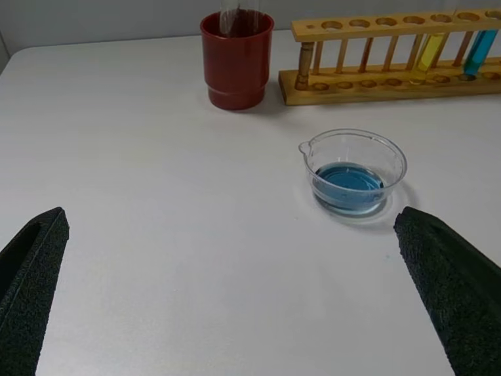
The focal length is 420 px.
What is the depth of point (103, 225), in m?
0.393
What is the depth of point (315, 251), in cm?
35.5
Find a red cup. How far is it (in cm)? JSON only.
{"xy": [237, 56], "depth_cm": 45.8}
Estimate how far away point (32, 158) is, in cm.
47.1
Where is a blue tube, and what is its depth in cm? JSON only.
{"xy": [484, 38], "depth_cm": 46.3}
